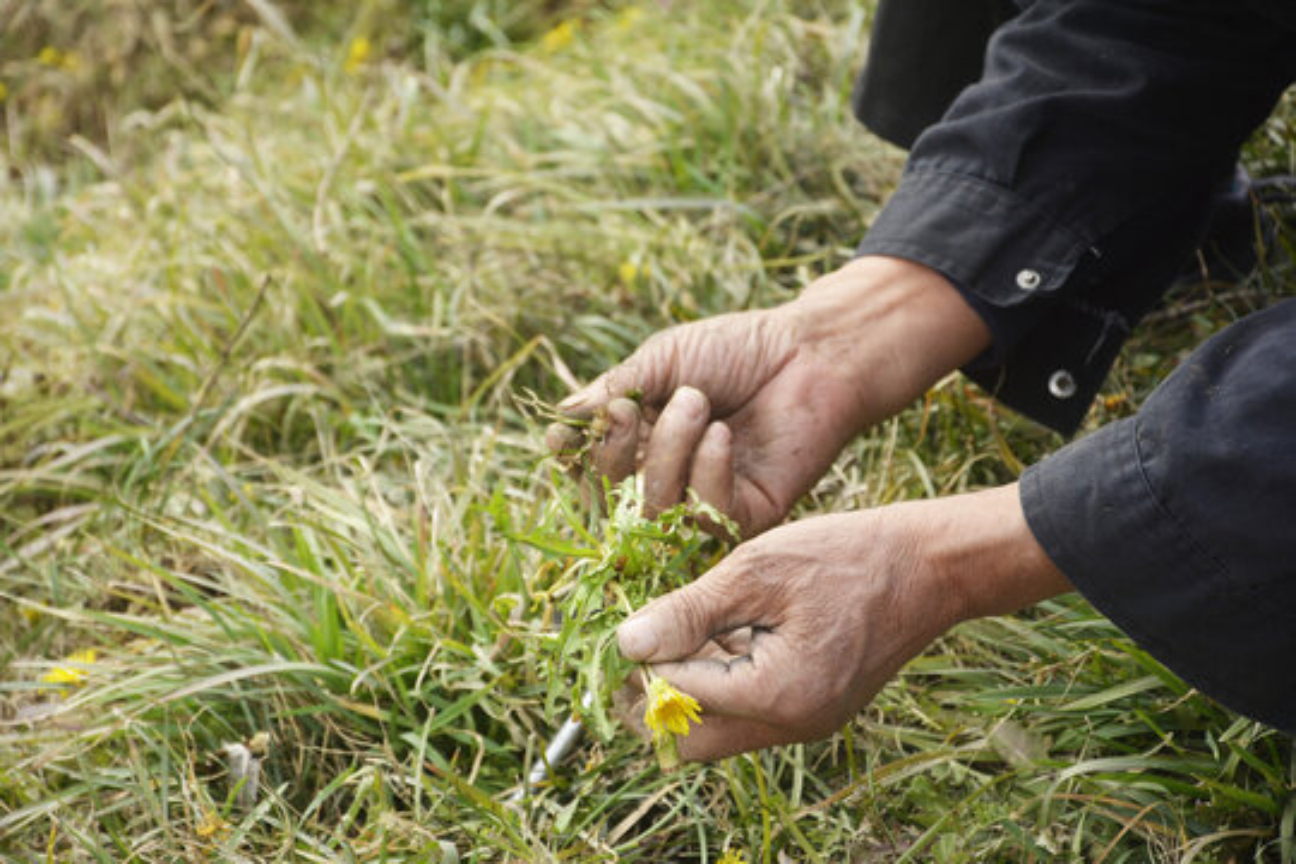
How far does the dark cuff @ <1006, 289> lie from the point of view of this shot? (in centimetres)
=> 66.1 cm, roughly.
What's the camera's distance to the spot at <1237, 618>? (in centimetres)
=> Roughly 51.4 cm.
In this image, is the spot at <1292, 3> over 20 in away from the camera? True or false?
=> true
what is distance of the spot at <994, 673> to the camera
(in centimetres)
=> 65.8 cm from the camera.
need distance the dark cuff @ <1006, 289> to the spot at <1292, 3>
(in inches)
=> Best guess: 5.7 in.
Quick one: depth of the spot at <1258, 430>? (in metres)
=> Around 0.501 m.
